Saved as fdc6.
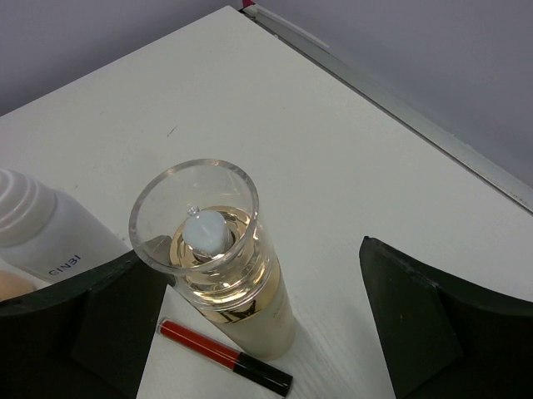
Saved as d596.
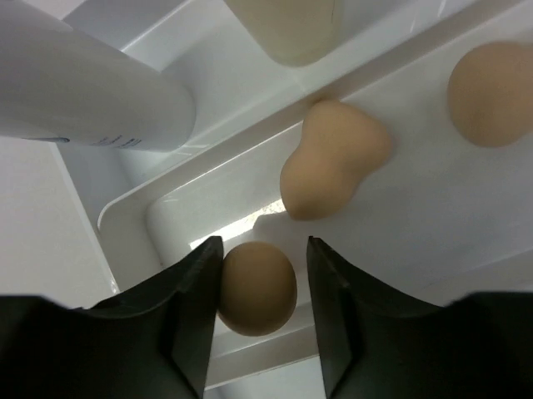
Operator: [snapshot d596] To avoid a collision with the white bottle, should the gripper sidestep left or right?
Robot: right
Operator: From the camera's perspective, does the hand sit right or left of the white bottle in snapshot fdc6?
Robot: right
